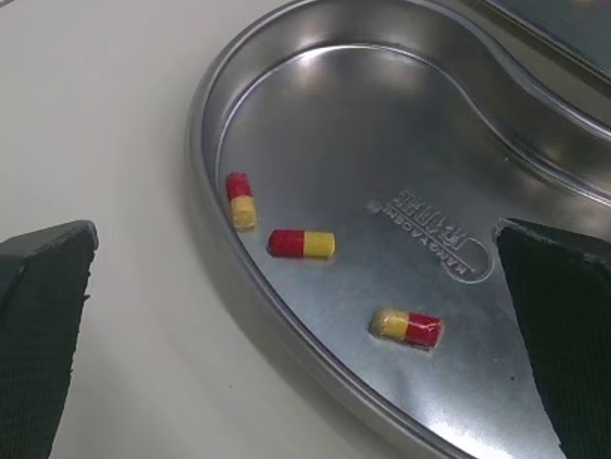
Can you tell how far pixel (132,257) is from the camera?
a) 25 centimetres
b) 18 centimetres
b
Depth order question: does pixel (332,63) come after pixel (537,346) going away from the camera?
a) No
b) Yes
b
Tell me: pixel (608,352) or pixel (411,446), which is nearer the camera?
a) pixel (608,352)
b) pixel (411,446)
a
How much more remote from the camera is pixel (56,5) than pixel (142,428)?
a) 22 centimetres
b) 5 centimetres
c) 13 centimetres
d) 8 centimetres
d
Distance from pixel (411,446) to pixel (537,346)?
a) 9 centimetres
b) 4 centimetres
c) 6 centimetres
c
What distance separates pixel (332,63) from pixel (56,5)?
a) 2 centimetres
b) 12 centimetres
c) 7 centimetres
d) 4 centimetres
b
